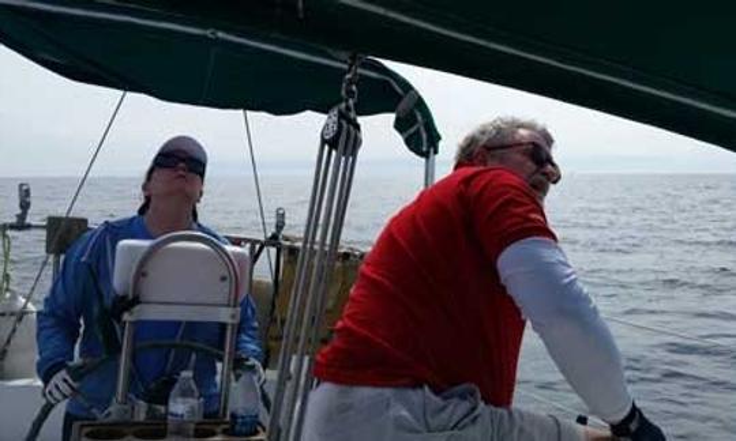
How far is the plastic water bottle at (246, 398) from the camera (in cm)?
216.5
